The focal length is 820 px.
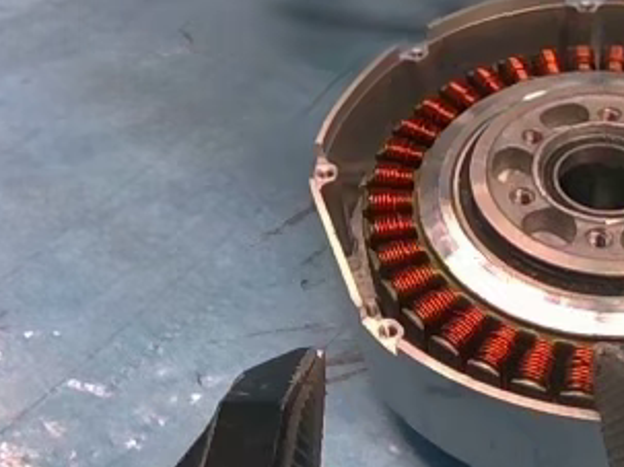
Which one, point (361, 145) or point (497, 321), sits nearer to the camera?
point (497, 321)

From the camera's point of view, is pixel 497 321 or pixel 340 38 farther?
pixel 340 38

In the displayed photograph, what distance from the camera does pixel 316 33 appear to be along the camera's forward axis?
8.65 inches

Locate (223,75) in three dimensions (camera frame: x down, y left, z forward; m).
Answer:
(-0.040, 0.022, 0.214)

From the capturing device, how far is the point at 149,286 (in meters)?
0.170

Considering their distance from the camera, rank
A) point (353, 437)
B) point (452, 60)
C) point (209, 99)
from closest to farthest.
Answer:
point (353, 437) < point (452, 60) < point (209, 99)

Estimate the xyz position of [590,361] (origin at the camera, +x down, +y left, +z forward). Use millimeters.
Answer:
(18, -39, 111)

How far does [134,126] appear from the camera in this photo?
0.675 feet

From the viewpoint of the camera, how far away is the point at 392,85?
15.5cm

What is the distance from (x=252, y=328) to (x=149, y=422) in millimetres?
26

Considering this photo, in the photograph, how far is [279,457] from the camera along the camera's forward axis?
7.1cm

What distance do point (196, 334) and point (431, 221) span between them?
0.054 m

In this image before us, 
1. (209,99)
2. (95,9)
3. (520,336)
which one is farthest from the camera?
(95,9)

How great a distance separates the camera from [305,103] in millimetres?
201

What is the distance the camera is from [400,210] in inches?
5.40

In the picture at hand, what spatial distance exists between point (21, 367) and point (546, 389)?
10.2cm

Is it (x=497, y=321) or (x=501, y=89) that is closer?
(x=497, y=321)

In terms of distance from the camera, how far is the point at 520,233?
0.123m

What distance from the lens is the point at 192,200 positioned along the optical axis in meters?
0.185

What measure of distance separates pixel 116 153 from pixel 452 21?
0.088 meters

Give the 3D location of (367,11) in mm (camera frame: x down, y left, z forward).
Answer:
(-60, -15, 223)

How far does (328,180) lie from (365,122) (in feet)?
0.062

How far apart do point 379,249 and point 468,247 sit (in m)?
0.014
